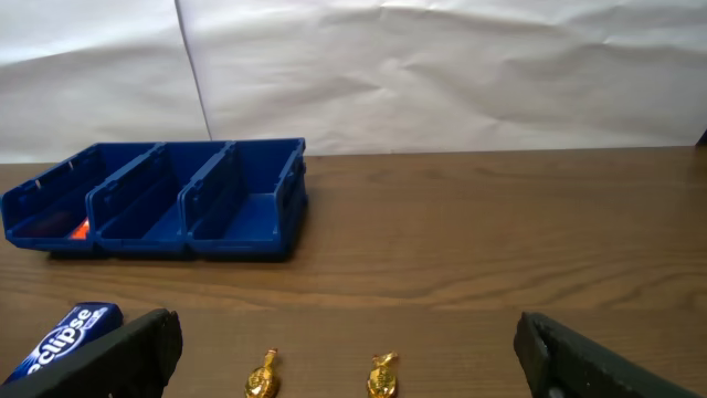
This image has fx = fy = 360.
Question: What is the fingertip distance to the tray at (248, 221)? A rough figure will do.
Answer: 37 cm.

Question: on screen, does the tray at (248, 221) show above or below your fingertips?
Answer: Above.

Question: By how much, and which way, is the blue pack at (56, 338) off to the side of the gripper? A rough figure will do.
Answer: Left 23 cm.

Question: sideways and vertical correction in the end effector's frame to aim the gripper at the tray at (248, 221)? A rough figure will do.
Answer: Left 13 cm; down 16 cm.

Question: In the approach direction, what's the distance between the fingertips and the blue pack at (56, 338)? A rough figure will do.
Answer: 12 cm.

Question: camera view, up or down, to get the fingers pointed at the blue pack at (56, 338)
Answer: Down.

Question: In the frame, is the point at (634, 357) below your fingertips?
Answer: Yes.

